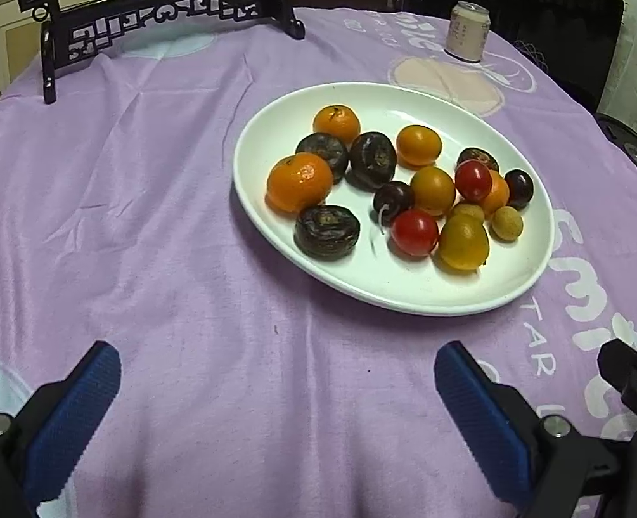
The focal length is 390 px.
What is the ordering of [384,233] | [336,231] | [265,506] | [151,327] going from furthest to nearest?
1. [384,233]
2. [336,231]
3. [151,327]
4. [265,506]

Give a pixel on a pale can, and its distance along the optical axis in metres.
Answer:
[469,30], 0.492 metres

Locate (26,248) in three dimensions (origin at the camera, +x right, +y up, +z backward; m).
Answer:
(-0.218, 0.004, -0.233)

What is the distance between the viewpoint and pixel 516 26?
3.505 ft

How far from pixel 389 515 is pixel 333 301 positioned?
5.22 inches

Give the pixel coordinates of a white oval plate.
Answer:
(276, 224)

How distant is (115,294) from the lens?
0.22 meters

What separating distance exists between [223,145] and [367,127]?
13.6cm

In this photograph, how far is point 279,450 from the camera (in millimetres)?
180

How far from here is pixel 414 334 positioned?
234 mm

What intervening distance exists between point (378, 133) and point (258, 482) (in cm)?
25.4

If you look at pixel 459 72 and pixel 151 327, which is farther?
pixel 459 72

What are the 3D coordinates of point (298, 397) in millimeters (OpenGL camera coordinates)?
(-9, -74, -201)

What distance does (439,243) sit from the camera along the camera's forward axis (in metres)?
0.25

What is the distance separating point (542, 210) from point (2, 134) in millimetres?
558

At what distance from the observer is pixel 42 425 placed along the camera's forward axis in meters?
0.06

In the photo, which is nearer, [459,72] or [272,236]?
[272,236]

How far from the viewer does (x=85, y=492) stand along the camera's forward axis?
14.6cm

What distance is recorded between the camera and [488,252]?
24.9 centimetres
